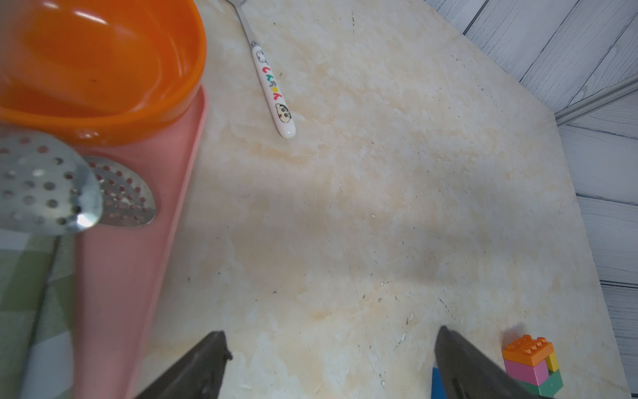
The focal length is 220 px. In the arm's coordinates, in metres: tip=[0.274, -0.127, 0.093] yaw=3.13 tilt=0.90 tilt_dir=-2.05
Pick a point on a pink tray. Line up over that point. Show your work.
Pink tray: at (131, 277)
Where the gripper would land: (271, 316)
Offset right in the picture ≈ -0.085 m
Offset up in the picture ≈ 0.024 m
Picture right, in the arm's axes = (cos(yaw), sin(yaw)) = (cos(3.13), sin(3.13)) = (-1.000, 0.012)
Picture up, in the arm's axes = (-sin(yaw), cos(yaw)) = (-0.012, -1.000)
Move = offset right × picture right + offset up × picture up = -0.085 × (-1.000, 0.012) + 0.024 × (-0.012, -1.000) = (0.085, -0.025) m
New position = tip + move = (0.274, -0.127) + (0.085, -0.025) = (0.359, -0.152) m
Distance to move = √(0.085² + (-0.025)²) = 0.089 m
Lined up already (within 0.02 m)? 0.089 ≥ 0.02, so no
